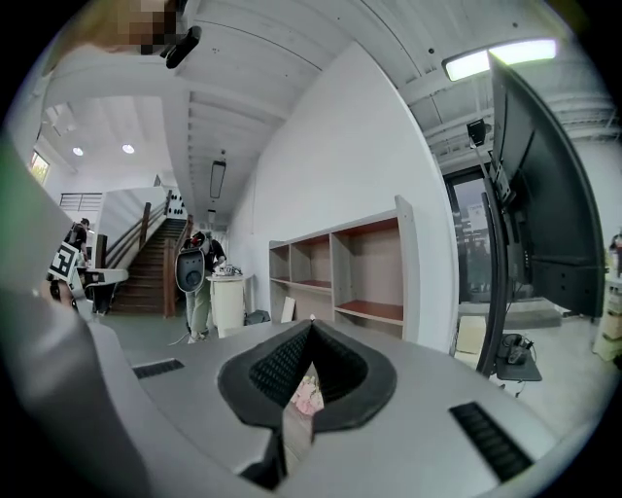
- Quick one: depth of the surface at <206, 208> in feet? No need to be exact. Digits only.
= 12
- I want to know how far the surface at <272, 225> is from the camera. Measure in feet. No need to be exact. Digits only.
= 4
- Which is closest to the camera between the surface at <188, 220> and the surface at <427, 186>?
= surface at <427, 186>
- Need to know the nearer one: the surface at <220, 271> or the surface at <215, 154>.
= surface at <220, 271>
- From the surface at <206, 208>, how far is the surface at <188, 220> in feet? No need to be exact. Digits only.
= 2
